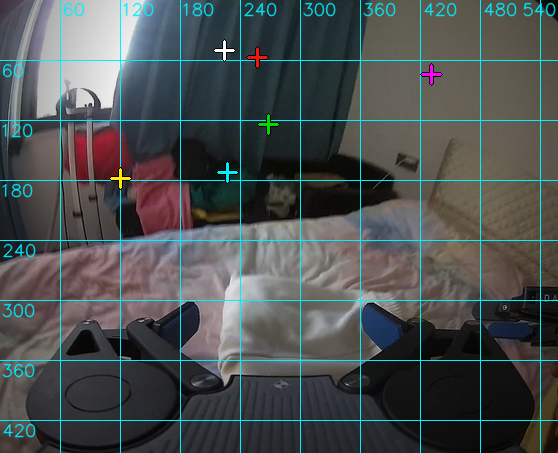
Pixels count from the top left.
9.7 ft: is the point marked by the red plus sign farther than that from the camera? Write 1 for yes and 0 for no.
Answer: 0
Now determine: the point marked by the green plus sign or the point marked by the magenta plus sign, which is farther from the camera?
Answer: The point marked by the green plus sign.
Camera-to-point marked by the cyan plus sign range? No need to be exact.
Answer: 4 ft.
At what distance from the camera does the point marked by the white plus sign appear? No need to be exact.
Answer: 4 ft.
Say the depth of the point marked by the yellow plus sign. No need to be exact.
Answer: 4 ft.
